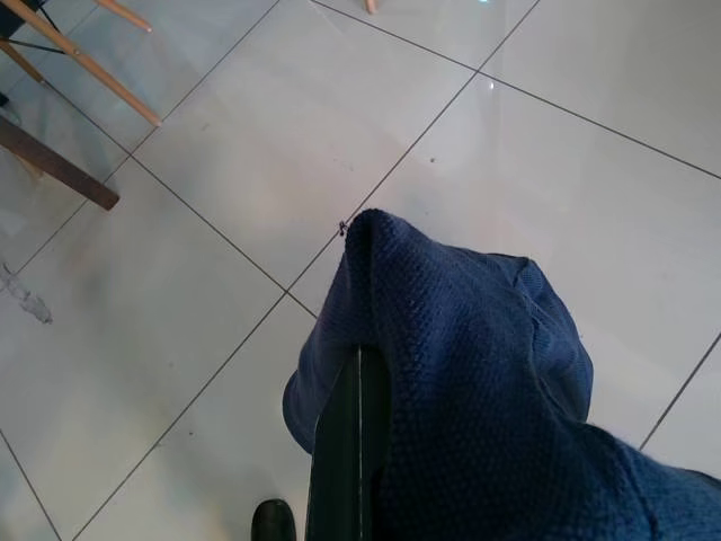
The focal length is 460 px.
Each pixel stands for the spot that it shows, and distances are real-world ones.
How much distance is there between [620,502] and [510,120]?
36.50 inches

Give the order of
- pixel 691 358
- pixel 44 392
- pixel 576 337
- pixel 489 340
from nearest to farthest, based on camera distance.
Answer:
pixel 489 340, pixel 576 337, pixel 691 358, pixel 44 392

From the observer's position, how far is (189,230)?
0.984 metres

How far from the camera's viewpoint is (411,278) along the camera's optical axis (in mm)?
79

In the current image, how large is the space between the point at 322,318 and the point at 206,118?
1109 mm

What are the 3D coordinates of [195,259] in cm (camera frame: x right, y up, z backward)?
(-34.3, 0.7, -95.2)

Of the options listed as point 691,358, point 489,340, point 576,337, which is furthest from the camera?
point 691,358

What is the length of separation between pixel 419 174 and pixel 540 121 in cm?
25.0

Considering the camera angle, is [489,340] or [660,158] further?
[660,158]

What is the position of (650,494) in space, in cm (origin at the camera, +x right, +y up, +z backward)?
(4.2, -3.3, -6.6)

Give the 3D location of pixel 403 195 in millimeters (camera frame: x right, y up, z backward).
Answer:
(83, 131, -893)

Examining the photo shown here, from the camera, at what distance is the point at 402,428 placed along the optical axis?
6.6 cm

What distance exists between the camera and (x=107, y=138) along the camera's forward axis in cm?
116.0

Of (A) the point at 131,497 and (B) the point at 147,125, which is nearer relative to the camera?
(A) the point at 131,497

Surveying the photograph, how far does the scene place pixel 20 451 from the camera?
89.9 cm

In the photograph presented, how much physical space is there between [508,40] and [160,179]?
0.827 metres

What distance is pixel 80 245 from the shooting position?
1053 mm

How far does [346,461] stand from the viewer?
0.065 m

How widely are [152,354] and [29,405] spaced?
0.947 feet

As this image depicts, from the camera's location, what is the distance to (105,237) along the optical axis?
41.01 inches

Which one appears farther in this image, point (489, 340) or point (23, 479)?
point (23, 479)

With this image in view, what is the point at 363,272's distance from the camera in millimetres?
87

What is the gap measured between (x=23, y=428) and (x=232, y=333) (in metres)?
0.476
